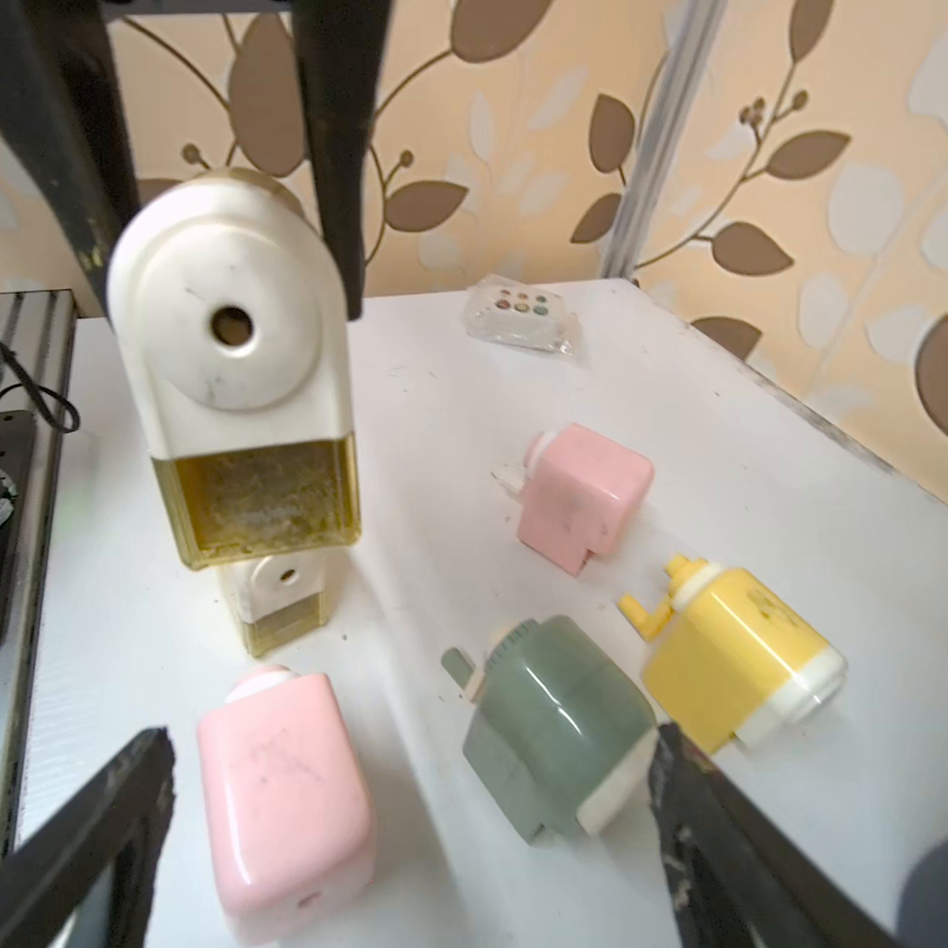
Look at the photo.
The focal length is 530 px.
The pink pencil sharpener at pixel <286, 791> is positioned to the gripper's left.
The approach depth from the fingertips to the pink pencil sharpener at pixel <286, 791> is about 5.5 cm.
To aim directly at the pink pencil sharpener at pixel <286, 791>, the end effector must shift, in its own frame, down.
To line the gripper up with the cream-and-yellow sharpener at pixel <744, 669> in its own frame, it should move 15.8 cm right and 10.8 cm down.
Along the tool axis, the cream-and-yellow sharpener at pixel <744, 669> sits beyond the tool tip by 12.7 cm.
